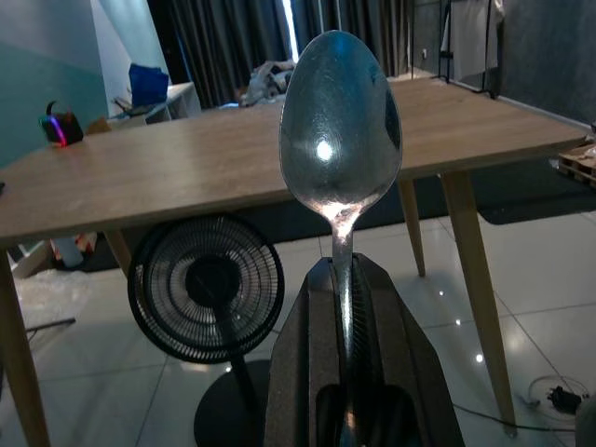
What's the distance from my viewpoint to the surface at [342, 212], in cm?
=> 11.5 centimetres
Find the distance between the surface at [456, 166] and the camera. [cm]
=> 56.0 centimetres
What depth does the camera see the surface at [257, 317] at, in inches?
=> 30.0 inches
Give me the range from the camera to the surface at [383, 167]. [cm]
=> 12.0 centimetres
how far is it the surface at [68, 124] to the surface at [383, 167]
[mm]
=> 1181 millimetres
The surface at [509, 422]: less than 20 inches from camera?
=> no
